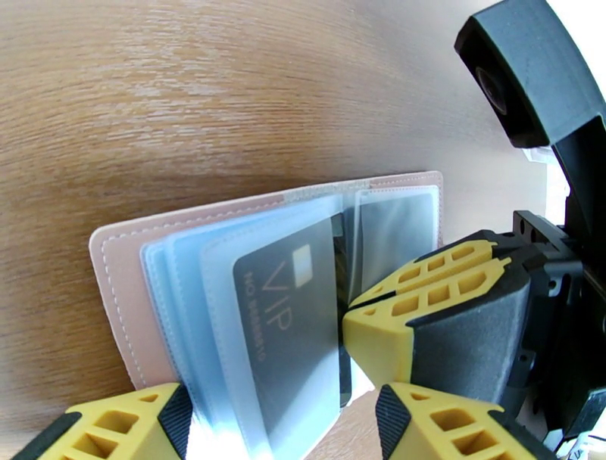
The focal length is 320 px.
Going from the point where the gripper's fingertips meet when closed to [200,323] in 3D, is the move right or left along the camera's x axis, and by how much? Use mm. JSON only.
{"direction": "left", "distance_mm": 25}

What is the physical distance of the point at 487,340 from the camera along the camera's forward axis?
2.71 inches

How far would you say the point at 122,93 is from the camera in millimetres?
69

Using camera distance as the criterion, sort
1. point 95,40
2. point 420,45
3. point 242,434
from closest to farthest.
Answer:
point 95,40 → point 242,434 → point 420,45

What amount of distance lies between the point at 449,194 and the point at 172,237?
15.2cm

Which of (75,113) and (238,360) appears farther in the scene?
(238,360)

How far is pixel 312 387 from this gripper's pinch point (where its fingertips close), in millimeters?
19

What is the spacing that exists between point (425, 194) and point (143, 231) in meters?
0.12

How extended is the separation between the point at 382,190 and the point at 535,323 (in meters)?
0.08

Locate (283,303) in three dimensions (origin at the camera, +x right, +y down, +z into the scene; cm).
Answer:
(-0.1, 1.9, 9.2)

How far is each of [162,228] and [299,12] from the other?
9.0 centimetres

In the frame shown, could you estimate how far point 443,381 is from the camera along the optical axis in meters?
0.08

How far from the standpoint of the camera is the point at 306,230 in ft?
0.32

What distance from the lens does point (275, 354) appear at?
9.2 cm

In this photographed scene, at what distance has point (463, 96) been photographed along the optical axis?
165mm

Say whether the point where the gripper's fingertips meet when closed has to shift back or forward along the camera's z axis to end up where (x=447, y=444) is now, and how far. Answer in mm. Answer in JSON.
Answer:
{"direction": "back", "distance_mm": 40}

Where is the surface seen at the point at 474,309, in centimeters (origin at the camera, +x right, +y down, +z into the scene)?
(4.8, 1.8, 7.0)

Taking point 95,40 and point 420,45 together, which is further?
point 420,45

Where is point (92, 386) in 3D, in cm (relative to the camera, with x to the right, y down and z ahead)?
(-6.0, 4.5, 7.5)

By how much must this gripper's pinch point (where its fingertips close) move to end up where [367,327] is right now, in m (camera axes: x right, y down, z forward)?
(0.022, -0.021, 0.004)

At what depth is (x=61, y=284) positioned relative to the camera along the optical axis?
0.223ft

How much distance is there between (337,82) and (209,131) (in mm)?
55

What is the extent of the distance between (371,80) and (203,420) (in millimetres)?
142

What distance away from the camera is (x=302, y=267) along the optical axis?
0.10m

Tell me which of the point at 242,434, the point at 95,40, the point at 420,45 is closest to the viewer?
the point at 95,40

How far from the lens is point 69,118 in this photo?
6.2 cm
